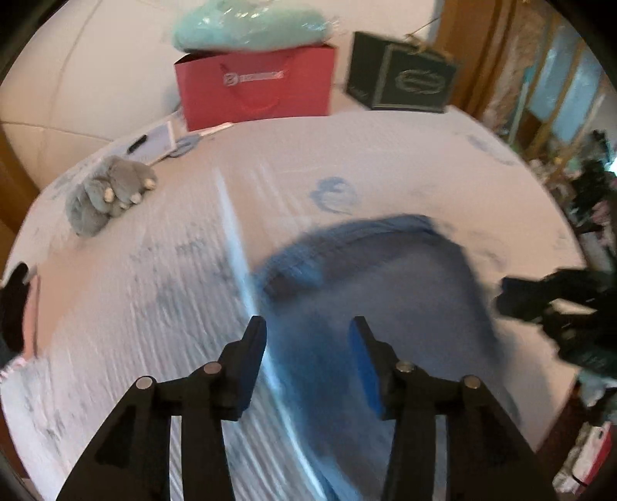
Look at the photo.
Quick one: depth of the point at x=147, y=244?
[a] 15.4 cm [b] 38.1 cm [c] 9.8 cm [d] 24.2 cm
[d] 24.2 cm
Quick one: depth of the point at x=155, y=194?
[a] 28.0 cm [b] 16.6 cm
[a] 28.0 cm
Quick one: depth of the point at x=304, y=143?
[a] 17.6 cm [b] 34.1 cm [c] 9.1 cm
[b] 34.1 cm
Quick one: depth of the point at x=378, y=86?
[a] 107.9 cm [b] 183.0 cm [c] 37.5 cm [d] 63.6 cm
[c] 37.5 cm
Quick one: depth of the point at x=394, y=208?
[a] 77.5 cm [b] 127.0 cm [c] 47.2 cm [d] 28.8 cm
[d] 28.8 cm
